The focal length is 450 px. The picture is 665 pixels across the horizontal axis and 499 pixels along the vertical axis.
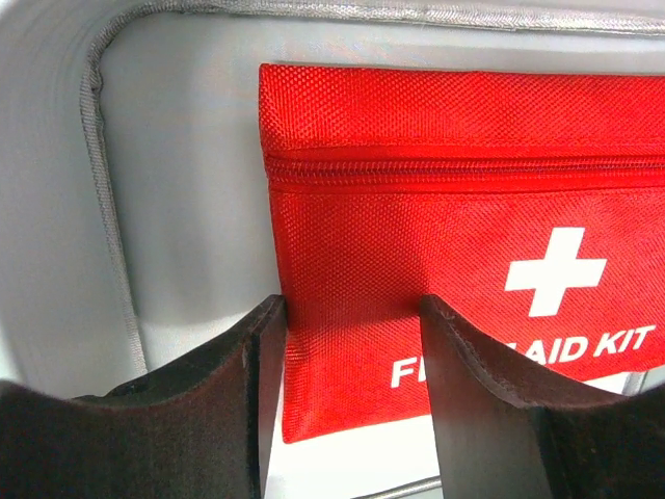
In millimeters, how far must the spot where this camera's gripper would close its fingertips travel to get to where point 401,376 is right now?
35

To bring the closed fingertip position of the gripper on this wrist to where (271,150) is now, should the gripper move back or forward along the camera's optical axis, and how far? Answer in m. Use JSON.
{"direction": "back", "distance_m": 0.028}

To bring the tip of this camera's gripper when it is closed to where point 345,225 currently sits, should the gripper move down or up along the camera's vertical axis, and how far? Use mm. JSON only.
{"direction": "up", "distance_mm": 25}

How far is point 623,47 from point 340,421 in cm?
16.8

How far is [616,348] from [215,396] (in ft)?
0.554

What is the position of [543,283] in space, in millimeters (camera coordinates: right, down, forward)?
(74, 12, 153)

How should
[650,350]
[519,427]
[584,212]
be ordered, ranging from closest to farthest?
[519,427] < [584,212] < [650,350]

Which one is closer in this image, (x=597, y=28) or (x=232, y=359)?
(x=232, y=359)

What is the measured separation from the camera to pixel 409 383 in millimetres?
163

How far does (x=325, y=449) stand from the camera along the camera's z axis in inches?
7.54

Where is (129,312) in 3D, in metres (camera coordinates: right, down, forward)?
(-0.063, 0.020, 0.144)

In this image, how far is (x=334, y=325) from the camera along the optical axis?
0.145m

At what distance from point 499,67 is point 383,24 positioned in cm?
4.3

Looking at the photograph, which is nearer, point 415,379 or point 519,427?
point 519,427

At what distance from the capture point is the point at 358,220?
13.2 cm

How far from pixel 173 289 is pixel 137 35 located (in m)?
0.074

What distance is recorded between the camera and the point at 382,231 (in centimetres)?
13.5

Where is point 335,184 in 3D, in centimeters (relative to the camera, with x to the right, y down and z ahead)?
(0.1, -1.8, 12.7)

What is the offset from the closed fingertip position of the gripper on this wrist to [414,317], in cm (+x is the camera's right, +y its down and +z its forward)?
(2.0, 0.5, 0.0)

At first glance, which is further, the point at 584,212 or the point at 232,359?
the point at 584,212

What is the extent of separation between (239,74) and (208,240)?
0.166ft

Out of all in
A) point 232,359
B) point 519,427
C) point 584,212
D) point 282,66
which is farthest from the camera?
point 584,212

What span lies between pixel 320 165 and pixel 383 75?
0.098 feet

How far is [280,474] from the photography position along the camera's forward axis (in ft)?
0.627

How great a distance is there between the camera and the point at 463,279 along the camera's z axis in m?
0.146

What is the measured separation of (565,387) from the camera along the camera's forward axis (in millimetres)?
72

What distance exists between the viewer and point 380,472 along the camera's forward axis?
20.6 cm
